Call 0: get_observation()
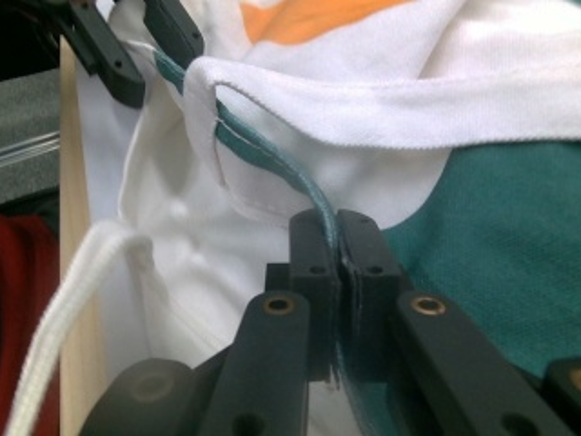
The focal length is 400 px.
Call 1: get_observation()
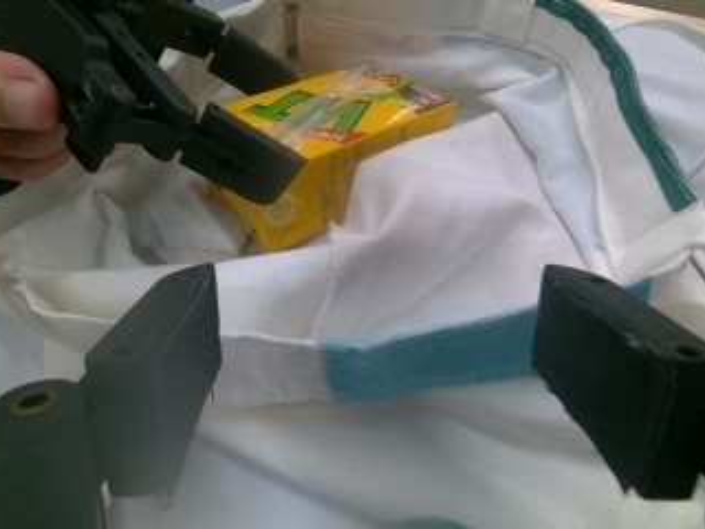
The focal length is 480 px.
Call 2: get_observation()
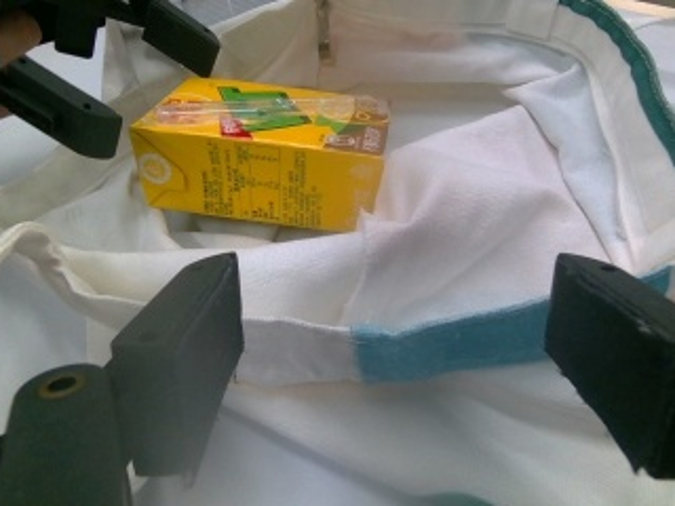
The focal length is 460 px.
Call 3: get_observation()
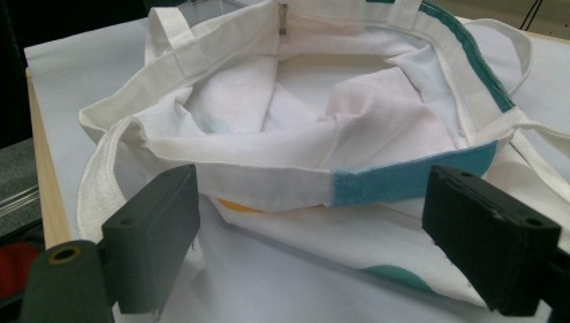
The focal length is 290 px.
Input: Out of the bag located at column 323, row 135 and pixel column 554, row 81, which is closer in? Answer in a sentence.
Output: The bag located at column 323, row 135 and pixel column 554, row 81 differ in depth, and the closer of them is the bag located at column 323, row 135.
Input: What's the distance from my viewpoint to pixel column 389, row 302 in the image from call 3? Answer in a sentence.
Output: Measured from the camera, pixel column 389, row 302 in the image from call 3 is 14.8 centimetres away.
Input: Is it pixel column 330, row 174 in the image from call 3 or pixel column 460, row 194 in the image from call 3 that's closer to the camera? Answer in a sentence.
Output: Looking at pixel column 330, row 174 in the image from call 3 and pixel column 460, row 194 in the image from call 3, the camera sits closer to pixel column 460, row 194 in the image from call 3.
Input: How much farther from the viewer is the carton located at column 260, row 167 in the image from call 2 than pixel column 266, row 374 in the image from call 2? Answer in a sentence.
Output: The range offset of the carton located at column 260, row 167 in the image from call 2 beyond pixel column 266, row 374 in the image from call 2 is 4.6 centimetres.
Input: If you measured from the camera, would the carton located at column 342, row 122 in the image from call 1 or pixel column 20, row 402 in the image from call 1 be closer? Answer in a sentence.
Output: Measured from the camera, the closer of the carton located at column 342, row 122 in the image from call 1 and pixel column 20, row 402 in the image from call 1 is pixel column 20, row 402 in the image from call 1.
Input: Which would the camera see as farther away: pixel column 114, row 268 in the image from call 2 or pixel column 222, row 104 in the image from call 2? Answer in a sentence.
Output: Between pixel column 114, row 268 in the image from call 2 and pixel column 222, row 104 in the image from call 2, the greater distance from the camera belongs to pixel column 222, row 104 in the image from call 2.
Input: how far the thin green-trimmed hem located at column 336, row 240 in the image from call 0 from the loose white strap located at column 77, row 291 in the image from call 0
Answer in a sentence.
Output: Between the thin green-trimmed hem located at column 336, row 240 in the image from call 0 and the loose white strap located at column 77, row 291 in the image from call 0, the distance is 11.8 centimetres.
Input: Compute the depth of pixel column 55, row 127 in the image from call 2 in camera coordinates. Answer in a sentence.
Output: The camera sees pixel column 55, row 127 in the image from call 2 at a depth of 17.4 centimetres.
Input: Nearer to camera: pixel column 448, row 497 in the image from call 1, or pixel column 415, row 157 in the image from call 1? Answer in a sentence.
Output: Comparing how far pixel column 448, row 497 in the image from call 1 and pixel column 415, row 157 in the image from call 1 are from the camera, the nearer is pixel column 448, row 497 in the image from call 1.
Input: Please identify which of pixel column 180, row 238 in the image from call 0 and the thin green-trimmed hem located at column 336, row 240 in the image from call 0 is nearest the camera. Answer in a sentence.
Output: Of pixel column 180, row 238 in the image from call 0 and the thin green-trimmed hem located at column 336, row 240 in the image from call 0, the lower depth value goes to the thin green-trimmed hem located at column 336, row 240 in the image from call 0.
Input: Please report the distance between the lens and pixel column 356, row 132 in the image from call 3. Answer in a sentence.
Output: The z-distance from the camera to pixel column 356, row 132 in the image from call 3 is 15.3 centimetres.
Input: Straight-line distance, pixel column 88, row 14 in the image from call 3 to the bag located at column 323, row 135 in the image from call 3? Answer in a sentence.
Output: The 3D distance between pixel column 88, row 14 in the image from call 3 and the bag located at column 323, row 135 in the image from call 3 comes to 81.9 centimetres.
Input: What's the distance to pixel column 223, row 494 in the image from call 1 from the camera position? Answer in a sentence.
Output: The scene depth at pixel column 223, row 494 in the image from call 1 is 15.3 centimetres.
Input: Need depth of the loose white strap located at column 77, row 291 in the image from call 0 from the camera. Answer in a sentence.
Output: From where the picture was taken, the loose white strap located at column 77, row 291 in the image from call 0 is about 15.9 centimetres away.
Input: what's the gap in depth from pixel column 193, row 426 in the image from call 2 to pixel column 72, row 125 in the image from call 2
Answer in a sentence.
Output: With pixel column 193, row 426 in the image from call 2 set to zero depth, pixel column 72, row 125 in the image from call 2 sits at 10.2 centimetres.
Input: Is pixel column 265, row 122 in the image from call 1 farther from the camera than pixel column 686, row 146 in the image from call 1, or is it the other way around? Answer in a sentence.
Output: Of the two, pixel column 265, row 122 in the image from call 1 and pixel column 686, row 146 in the image from call 1, the farther is pixel column 686, row 146 in the image from call 1.
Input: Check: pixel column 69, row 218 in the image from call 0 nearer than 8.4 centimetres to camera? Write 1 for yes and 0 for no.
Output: 0
